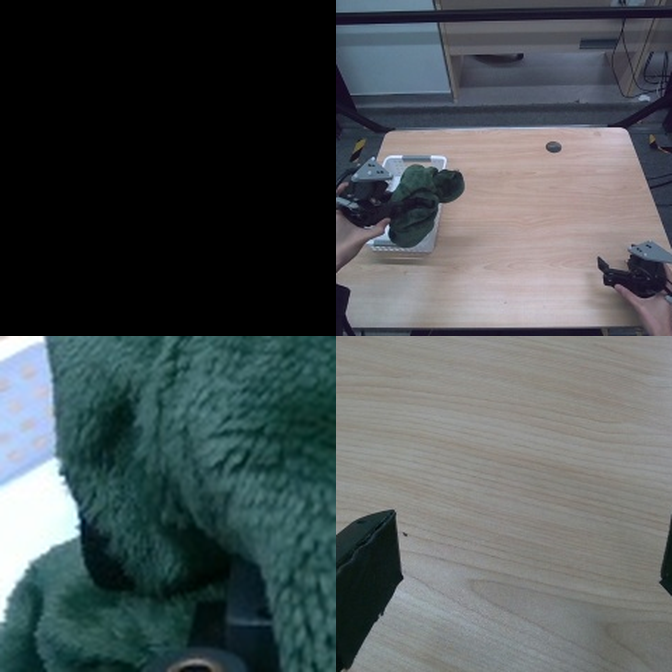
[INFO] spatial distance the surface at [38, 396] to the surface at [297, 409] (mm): 292
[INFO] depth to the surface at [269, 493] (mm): 73
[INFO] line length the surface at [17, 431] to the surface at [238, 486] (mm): 300
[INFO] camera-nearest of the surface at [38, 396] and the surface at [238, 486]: surface at [238, 486]
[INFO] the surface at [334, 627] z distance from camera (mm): 68
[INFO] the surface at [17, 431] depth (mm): 361
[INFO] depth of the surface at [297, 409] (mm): 74
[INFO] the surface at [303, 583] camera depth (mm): 70
